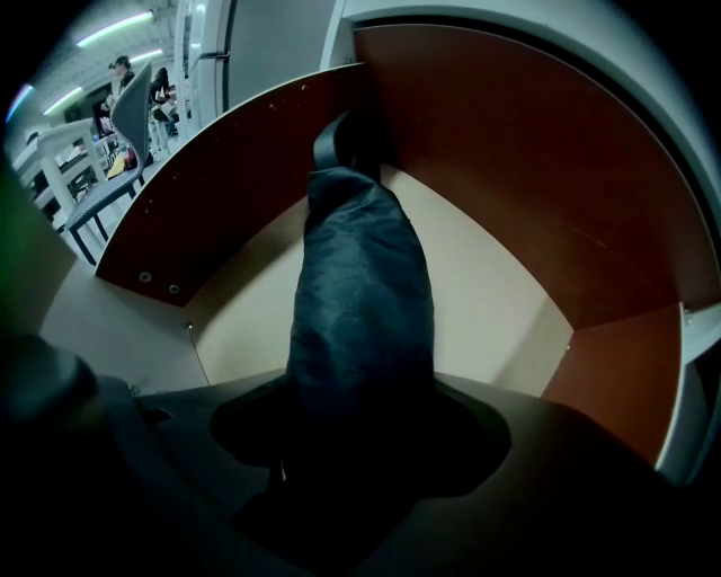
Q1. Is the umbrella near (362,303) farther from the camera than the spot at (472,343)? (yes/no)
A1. No

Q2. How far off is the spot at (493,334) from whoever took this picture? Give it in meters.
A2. It's roughly 0.102m from the lens.

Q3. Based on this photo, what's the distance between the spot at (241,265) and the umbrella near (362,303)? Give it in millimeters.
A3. Roughly 131mm.

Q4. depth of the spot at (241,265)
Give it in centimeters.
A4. Depth: 14.2cm.

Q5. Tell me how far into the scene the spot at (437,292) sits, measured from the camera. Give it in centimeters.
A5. 11.6cm, roughly.

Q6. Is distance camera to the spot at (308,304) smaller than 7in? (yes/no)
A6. Yes

